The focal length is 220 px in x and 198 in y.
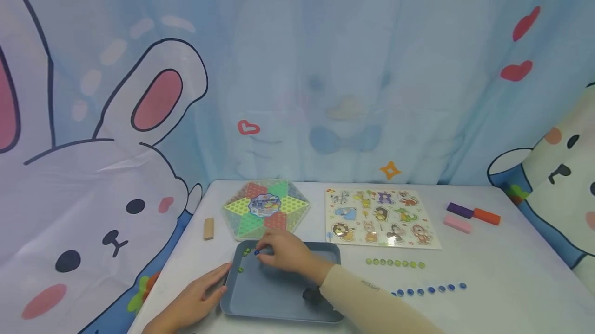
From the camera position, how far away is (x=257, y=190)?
788 mm

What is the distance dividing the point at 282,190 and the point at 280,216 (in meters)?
0.115

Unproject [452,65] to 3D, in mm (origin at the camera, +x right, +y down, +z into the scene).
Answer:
(354, -243, 482)

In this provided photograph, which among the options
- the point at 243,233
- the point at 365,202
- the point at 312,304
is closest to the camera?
the point at 312,304

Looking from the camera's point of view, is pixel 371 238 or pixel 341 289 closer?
pixel 341 289

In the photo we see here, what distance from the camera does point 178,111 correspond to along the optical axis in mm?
578

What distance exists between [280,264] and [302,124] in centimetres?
40.8

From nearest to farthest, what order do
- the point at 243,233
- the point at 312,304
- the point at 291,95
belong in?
1. the point at 312,304
2. the point at 291,95
3. the point at 243,233

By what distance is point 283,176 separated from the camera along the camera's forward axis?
2.643ft

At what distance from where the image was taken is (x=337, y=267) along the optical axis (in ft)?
1.442

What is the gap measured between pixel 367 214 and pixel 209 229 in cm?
48.4

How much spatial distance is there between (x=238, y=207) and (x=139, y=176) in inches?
12.11

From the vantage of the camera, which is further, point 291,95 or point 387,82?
point 291,95

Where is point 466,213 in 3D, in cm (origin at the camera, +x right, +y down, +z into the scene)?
(51.2, 15.3, 64.4)

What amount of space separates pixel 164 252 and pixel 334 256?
0.461m

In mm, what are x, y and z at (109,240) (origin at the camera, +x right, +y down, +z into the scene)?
(-384, 175, 473)

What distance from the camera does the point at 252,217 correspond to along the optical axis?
2.289 ft

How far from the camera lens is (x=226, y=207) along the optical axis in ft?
2.406

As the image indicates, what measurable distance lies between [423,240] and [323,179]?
35.7 cm

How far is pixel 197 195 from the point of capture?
2.466 ft

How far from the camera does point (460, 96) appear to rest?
53.5cm

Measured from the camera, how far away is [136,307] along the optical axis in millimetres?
527

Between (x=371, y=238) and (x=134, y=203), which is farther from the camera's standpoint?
(x=371, y=238)
